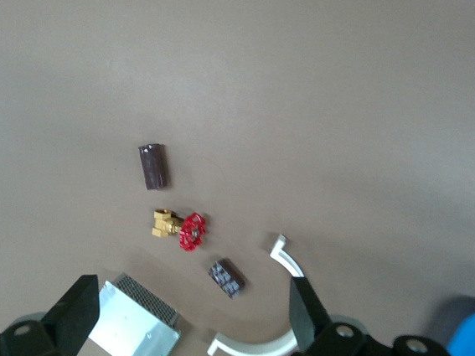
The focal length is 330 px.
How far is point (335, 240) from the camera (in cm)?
41.9
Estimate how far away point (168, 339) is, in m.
0.449
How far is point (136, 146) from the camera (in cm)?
47.0
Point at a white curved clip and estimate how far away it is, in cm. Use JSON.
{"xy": [268, 351], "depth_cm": 43.5}
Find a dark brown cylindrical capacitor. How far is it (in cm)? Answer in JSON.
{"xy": [151, 152], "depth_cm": 44.0}
